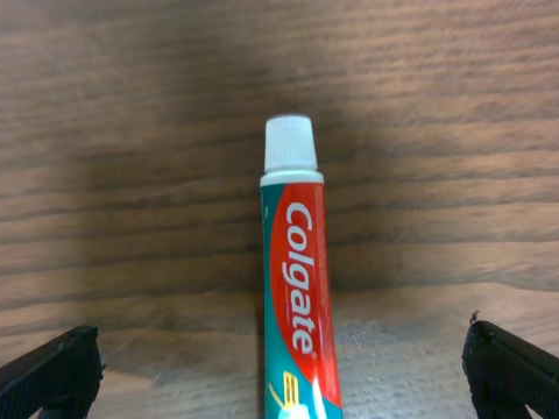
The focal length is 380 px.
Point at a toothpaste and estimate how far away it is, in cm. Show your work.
Position in the image: (302, 380)
Edge pixels: (264, 268), (326, 266)
Size in pixels = sqrt((326 - 264)**2 + (268 - 266)**2) = 62 px
Physical size ~ 2.0 cm
Distance from the camera = focal length * physical size / size in pixels = 380 * 2.0 / 62 = 12.3 cm
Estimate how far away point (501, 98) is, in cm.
15.0
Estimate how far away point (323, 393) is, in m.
0.120
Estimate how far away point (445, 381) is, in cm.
13.8
